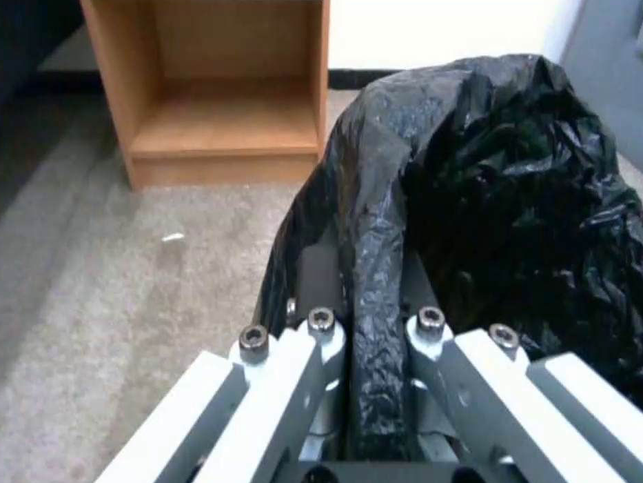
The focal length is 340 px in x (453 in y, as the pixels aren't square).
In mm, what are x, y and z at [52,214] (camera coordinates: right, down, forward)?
(-505, -37, 623)

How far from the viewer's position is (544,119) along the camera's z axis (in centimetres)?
18.2

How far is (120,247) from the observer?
23.06 inches

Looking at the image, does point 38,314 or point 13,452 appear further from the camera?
point 38,314

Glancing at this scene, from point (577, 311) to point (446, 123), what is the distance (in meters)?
0.169

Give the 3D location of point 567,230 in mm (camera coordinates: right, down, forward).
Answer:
(157, -5, 212)

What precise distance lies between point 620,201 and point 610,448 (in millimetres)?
195

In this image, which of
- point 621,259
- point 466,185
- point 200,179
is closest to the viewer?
point 466,185

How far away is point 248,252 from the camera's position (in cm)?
59.6

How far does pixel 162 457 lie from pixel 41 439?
0.467 m

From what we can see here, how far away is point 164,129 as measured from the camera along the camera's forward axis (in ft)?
2.305

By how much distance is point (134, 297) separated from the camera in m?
0.522

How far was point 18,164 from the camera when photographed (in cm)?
71.1

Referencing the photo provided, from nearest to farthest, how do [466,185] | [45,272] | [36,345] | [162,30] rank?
[466,185] < [36,345] < [45,272] < [162,30]

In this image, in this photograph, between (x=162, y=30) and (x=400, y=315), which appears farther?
(x=162, y=30)

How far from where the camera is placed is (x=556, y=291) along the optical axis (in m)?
0.228

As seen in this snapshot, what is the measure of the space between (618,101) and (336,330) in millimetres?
1150

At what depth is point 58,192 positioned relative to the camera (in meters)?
0.666

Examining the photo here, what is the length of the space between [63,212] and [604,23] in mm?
1363

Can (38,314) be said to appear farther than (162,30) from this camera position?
No

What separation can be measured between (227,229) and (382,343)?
1.895 feet

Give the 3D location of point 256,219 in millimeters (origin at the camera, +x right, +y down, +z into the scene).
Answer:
(-126, -33, 652)

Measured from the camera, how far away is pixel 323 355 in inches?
3.47
